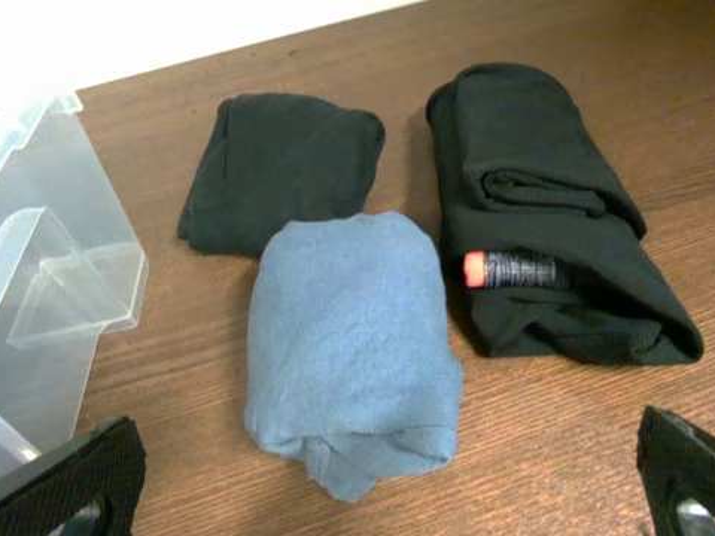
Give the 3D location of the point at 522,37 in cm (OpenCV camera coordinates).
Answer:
(17.1, -23.9, 49.3)

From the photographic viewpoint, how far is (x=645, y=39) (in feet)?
1.513

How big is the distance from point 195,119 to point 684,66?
17.62 inches

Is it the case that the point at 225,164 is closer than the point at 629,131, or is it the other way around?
the point at 225,164

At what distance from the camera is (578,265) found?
0.229 m

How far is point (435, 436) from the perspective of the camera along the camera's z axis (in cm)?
18.1

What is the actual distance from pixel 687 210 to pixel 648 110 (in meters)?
0.122

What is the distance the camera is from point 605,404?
0.225 metres

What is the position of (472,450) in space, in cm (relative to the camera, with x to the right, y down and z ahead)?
(5.3, 8.4, 22.0)

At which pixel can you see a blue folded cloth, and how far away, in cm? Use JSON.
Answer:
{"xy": [344, 335], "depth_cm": 19.4}

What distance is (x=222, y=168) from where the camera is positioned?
306 millimetres

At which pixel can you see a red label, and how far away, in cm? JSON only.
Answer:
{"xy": [475, 270], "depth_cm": 24.3}

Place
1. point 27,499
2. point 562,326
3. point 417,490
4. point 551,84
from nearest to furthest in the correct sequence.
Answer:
point 27,499 → point 417,490 → point 562,326 → point 551,84

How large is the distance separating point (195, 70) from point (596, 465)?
0.527m

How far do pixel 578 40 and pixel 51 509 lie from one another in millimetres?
552

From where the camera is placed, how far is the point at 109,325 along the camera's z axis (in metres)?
0.290

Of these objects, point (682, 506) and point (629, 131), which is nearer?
point (682, 506)

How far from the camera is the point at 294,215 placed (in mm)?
293

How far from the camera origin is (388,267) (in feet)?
0.690
